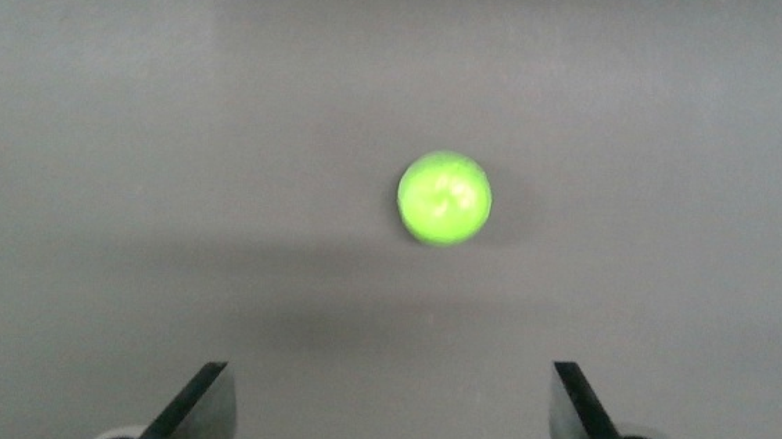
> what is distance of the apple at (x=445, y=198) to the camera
39.9 centimeters.
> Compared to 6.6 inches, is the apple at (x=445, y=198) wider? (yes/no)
No.
